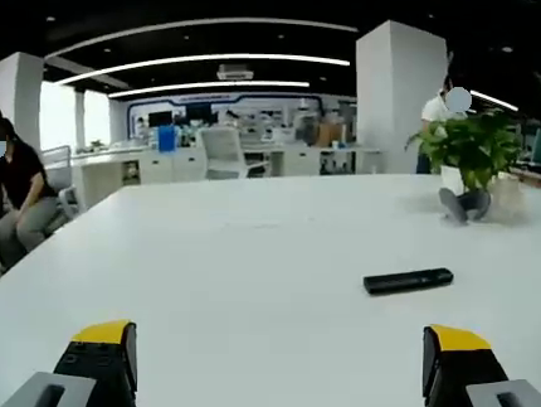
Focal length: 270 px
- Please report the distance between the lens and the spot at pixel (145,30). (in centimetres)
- 255.2 centimetres.
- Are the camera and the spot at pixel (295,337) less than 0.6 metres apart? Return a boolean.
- True
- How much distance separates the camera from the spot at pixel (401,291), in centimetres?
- 34.1 centimetres.
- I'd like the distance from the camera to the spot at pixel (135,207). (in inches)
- 30.8 inches.
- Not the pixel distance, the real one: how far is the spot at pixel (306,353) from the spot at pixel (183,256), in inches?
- 12.0 inches.
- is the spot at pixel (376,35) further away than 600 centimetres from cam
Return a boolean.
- False
